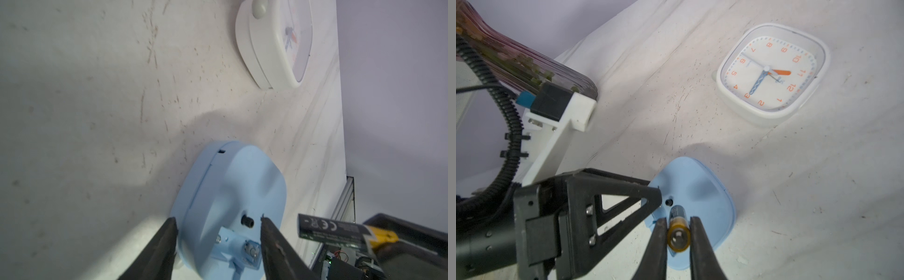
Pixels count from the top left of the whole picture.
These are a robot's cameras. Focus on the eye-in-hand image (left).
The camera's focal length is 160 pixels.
| the black-and-gold battery @ (x=339, y=230) position wrt fingertips | 7.1 centimetres to the right, 0.0 centimetres down, 0.2 centimetres back |
